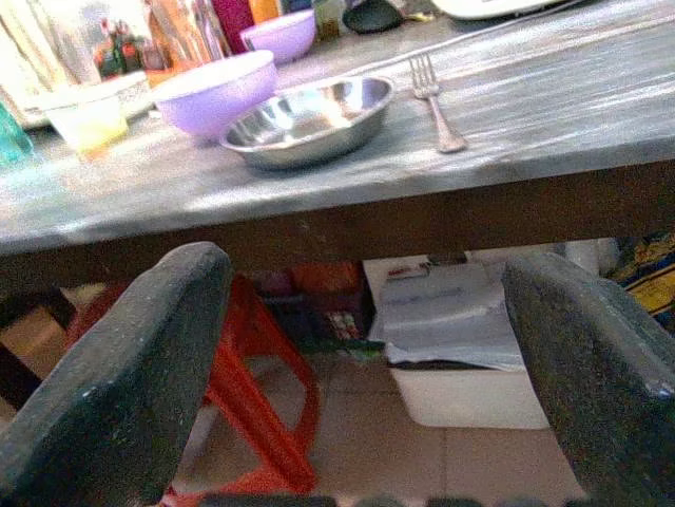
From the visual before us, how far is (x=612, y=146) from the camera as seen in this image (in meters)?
0.235

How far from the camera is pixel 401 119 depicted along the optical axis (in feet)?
1.163

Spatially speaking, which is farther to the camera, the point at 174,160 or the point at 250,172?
the point at 174,160

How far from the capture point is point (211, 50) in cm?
72.8

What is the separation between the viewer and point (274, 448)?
2.459 feet

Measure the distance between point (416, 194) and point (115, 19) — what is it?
890 millimetres

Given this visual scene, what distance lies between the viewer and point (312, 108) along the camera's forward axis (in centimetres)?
40.2

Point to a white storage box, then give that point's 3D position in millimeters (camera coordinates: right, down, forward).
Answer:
(463, 337), at (214, 151, 717)

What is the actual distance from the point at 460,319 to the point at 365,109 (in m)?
0.480

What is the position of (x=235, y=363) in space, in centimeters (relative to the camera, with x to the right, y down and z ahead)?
(-15.6, 18.1, 66.7)

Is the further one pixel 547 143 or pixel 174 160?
pixel 174 160

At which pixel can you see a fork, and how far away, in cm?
[435,100], 36.2 cm

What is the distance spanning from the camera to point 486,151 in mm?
269

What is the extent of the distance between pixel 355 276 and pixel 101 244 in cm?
64.3

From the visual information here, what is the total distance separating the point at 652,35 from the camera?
1.132 ft

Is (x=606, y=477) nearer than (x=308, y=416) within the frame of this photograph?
Yes

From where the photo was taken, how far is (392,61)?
51.5cm

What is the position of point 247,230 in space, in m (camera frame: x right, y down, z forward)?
(-0.069, -0.013, 0.334)

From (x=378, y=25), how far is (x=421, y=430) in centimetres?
76.8
